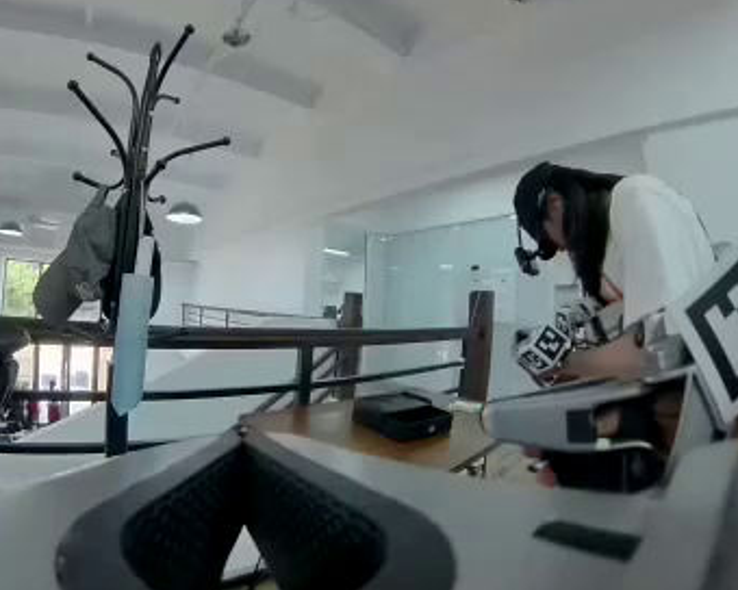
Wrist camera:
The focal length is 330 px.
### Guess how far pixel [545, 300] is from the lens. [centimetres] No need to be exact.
426

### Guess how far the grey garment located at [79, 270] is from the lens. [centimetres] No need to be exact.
45

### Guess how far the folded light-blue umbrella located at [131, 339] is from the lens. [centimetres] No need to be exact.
49

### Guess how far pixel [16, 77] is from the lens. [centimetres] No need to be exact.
179

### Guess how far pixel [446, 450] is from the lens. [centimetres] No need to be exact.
100

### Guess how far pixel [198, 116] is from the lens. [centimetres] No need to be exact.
359

